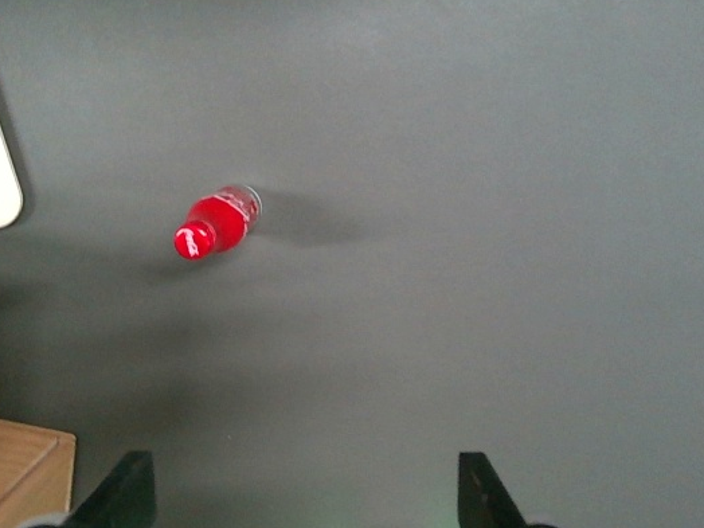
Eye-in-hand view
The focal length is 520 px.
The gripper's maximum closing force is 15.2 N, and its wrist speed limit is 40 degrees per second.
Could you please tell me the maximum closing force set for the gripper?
The gripper's maximum closing force is 15.2 N.

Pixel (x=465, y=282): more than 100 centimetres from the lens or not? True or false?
False

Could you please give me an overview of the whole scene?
A small red bottle rests on a plain grey surface, casting a soft shadow. Part of a white object shows at the left edge, and part of a wooden object is in the lower left corner. Two dark gripper fingers reach in from the bottom edge.

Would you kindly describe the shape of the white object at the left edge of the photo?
The part in view is flat with straight sides and a rounded corner.

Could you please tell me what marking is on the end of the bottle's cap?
A white mark

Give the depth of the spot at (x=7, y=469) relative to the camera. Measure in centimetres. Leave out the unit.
53.5

